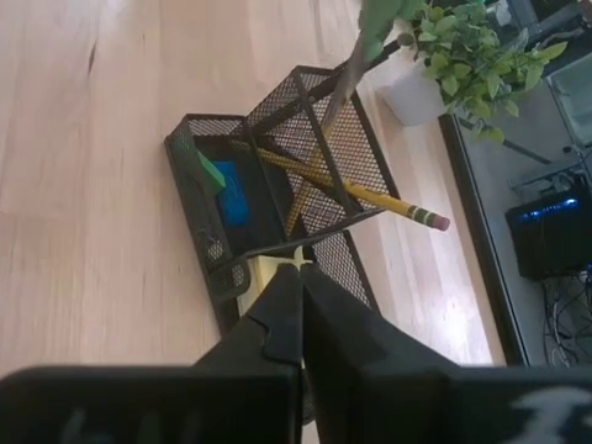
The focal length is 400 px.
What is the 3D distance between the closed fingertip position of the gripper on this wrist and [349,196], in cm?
14.0

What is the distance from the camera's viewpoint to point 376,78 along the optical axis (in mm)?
526

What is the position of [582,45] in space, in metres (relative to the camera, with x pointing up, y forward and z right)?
(1.352, 3.215, 2.180)

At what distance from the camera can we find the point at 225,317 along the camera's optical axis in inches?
10.48

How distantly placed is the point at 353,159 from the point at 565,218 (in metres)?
3.074

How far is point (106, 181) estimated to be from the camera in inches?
9.71

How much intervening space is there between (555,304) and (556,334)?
223 millimetres

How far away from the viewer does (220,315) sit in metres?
0.266

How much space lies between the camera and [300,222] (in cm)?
29.2

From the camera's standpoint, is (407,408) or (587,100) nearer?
(407,408)

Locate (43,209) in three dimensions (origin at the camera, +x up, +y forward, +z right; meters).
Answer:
(0.007, 0.217, -0.145)

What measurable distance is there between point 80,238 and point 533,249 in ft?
10.536

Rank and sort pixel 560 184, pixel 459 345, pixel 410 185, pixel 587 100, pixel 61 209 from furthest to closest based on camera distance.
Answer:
1. pixel 587 100
2. pixel 560 184
3. pixel 410 185
4. pixel 459 345
5. pixel 61 209

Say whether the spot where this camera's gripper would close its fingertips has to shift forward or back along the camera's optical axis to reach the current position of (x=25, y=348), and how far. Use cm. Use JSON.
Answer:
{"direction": "forward", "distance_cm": 8.0}

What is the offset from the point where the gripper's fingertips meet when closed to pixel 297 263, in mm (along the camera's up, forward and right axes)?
(-10, 163, -1)

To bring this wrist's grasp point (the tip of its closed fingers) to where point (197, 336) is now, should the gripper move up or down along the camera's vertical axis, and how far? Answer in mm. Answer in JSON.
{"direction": "down", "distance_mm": 55}

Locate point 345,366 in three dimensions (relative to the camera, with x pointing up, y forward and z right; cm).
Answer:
(-2.4, 6.6, 0.8)

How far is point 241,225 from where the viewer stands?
11.83 inches

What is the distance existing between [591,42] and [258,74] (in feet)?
12.415

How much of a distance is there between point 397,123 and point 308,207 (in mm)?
294

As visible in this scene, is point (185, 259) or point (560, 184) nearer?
point (185, 259)

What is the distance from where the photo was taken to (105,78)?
271mm

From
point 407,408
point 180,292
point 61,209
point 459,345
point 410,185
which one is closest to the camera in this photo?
point 407,408

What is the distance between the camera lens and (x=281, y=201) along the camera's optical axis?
0.958 ft

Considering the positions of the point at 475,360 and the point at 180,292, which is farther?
the point at 475,360

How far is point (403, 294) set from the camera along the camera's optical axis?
1.342 ft

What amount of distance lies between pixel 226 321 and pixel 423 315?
0.769 feet
